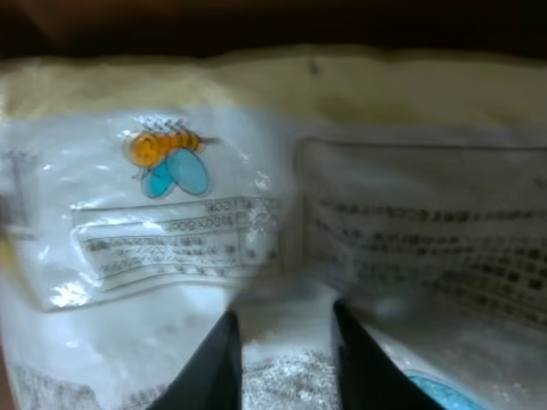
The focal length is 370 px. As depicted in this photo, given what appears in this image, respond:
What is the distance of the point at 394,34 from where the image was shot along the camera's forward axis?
0.088 meters

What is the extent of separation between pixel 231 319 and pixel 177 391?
1.10 inches

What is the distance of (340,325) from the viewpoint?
3.26 inches

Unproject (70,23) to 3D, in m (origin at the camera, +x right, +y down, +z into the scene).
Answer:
(-0.056, -0.050, 0.100)

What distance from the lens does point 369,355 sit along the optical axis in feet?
0.222

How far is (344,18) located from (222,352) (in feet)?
0.261

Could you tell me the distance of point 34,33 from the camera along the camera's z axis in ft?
0.340

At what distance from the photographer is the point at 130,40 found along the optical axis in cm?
9.8

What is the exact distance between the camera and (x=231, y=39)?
0.094m

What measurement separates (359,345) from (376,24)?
73 millimetres

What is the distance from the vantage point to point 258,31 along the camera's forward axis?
0.092 metres

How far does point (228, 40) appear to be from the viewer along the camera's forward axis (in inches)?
3.73

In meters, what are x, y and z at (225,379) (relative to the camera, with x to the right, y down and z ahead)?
(-0.009, 0.033, 0.069)

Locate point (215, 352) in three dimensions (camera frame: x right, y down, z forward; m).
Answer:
(-0.011, 0.028, 0.069)

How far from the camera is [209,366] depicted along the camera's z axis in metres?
0.065
